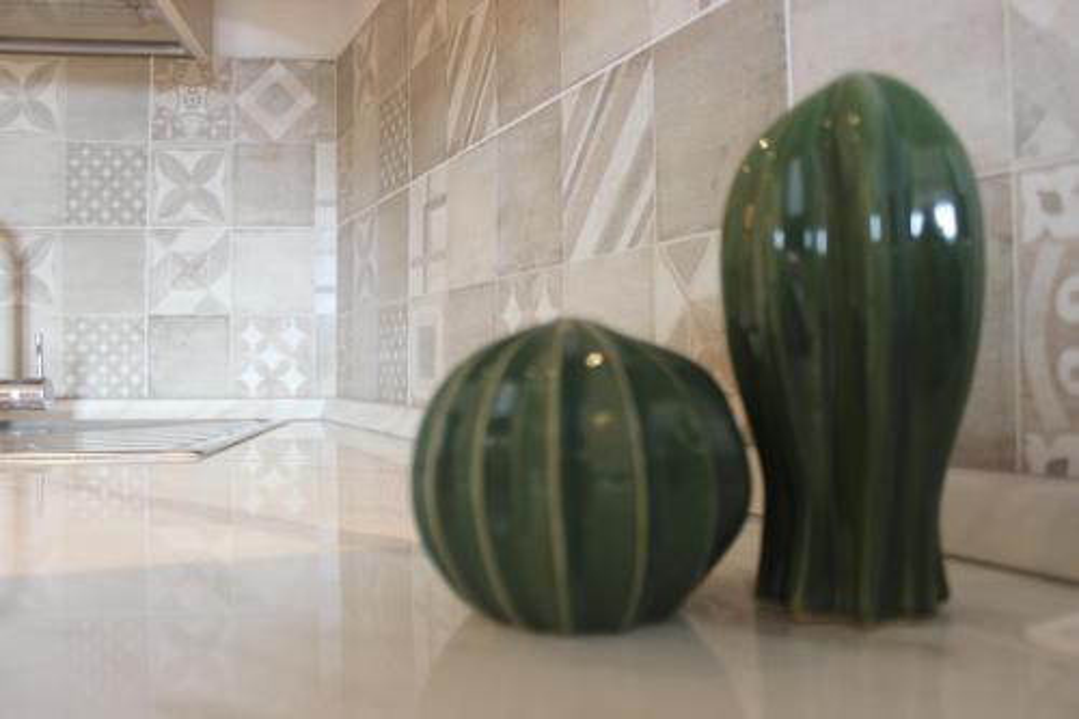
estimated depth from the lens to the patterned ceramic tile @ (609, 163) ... 139.7 centimetres.
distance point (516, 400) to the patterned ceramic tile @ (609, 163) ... 65.6 centimetres.
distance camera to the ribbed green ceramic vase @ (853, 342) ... 78.5 centimetres.
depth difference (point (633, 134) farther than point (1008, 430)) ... 37.8 centimetres.
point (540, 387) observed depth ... 78.1 centimetres.
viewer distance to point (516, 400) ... 78.1 centimetres.
